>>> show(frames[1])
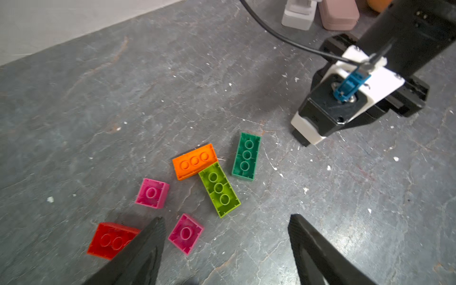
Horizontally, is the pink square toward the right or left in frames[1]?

left

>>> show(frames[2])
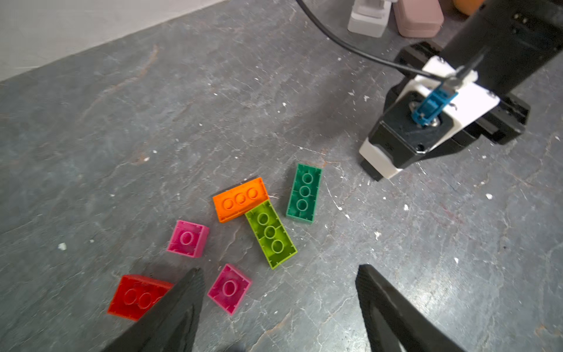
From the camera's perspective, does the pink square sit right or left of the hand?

left

